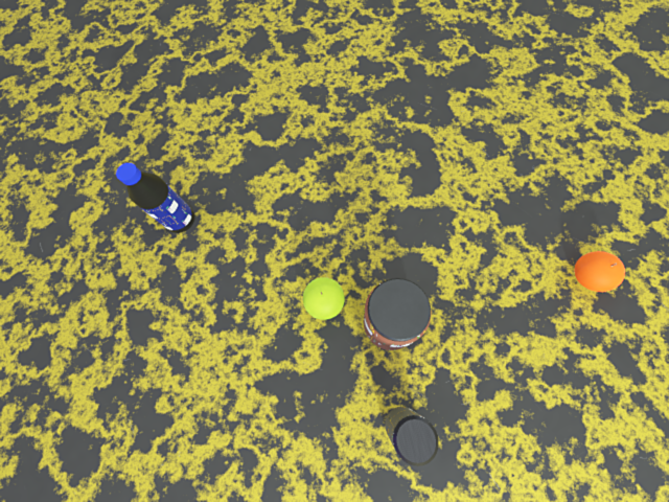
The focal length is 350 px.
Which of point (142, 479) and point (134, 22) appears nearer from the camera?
point (142, 479)

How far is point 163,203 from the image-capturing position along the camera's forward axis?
574 mm

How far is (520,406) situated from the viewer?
20.85 inches

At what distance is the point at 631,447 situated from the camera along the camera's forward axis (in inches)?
19.81

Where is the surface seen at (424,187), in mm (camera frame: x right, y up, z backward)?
(172, 120, -664)

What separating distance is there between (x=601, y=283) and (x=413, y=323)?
325 millimetres

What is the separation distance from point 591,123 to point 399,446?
70.1cm

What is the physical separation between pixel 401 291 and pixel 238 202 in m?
0.379

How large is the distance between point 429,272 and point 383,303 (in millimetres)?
182

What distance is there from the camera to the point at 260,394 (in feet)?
1.831

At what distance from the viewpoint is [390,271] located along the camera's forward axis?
2.011 ft

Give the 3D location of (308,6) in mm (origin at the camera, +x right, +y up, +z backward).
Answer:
(-62, 593, -847)

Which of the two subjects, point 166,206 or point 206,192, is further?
point 206,192

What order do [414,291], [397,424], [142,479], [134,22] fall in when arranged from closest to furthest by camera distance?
[397,424] < [414,291] < [142,479] < [134,22]

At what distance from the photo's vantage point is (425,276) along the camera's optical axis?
0.606 metres

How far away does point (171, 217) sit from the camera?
610 millimetres

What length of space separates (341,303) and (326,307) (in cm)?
2.7

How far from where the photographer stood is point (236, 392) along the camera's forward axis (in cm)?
56.1

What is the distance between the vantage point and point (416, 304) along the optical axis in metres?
0.457

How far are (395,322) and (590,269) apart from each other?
1.109 feet

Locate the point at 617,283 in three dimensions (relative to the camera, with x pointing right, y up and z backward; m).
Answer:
(0.434, -0.051, -0.536)

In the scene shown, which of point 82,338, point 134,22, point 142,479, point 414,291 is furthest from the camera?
point 134,22

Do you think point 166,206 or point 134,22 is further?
point 134,22
